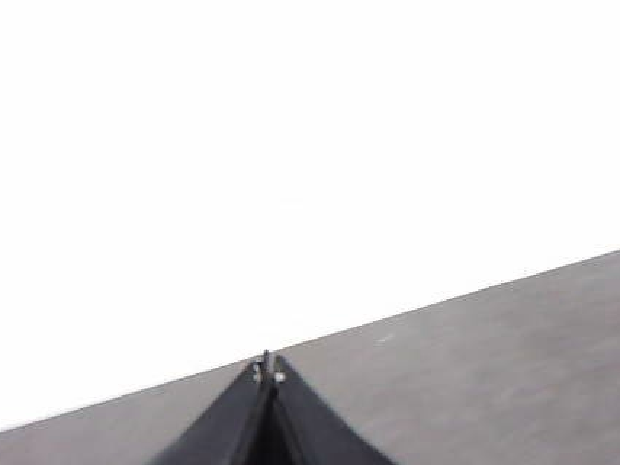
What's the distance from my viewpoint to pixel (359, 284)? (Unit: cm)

About 82.2 cm.

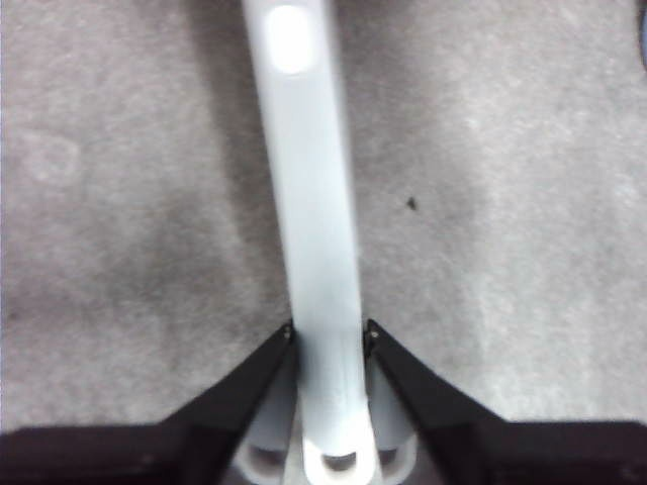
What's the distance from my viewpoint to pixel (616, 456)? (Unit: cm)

About 5.3 cm.

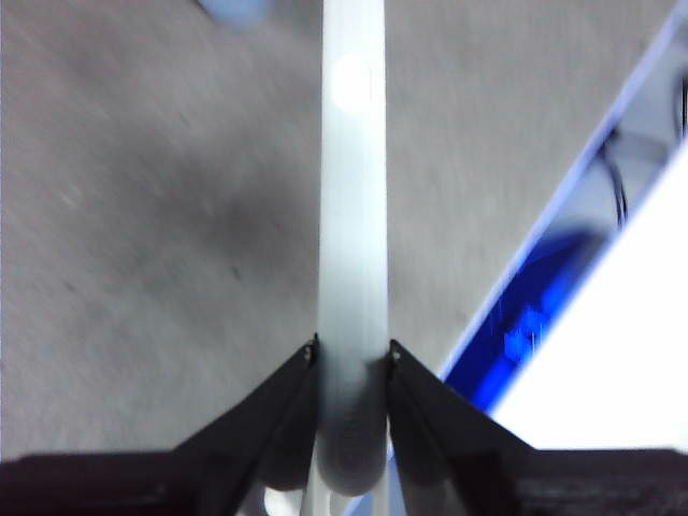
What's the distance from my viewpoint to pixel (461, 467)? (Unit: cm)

About 7.3 cm.

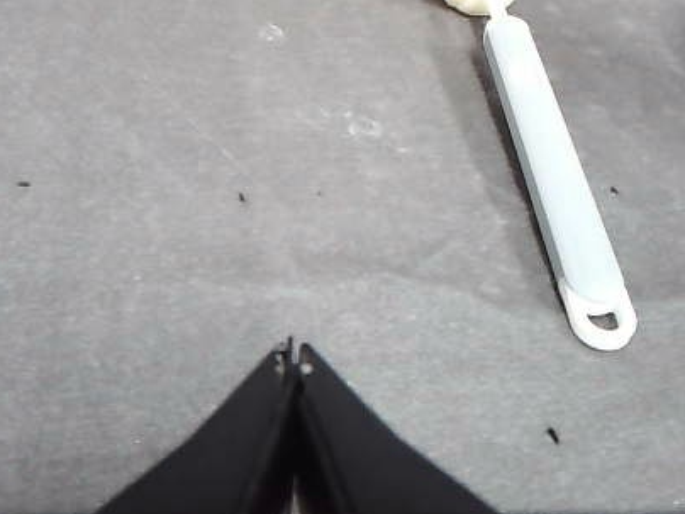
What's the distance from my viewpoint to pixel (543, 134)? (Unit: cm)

About 29.8 cm.

